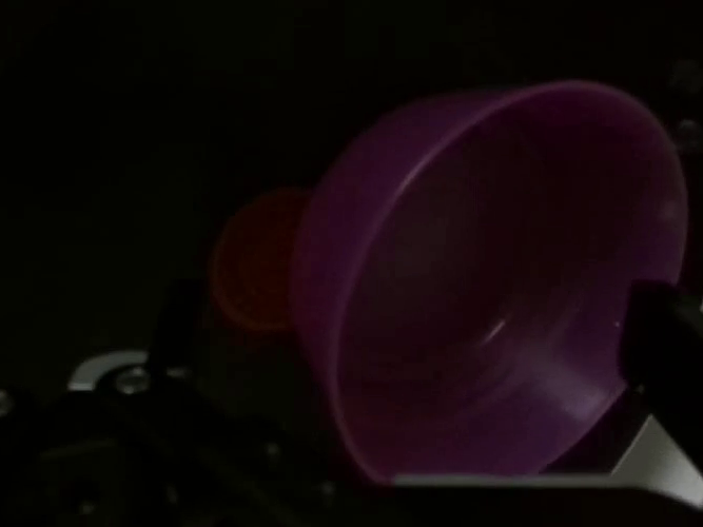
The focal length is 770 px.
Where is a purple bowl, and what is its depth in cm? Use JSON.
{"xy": [496, 210], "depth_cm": 24.3}
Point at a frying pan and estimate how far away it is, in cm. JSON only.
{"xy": [98, 31], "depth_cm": 17.9}
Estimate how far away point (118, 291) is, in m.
0.22
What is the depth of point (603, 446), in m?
0.25
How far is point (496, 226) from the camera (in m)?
0.25
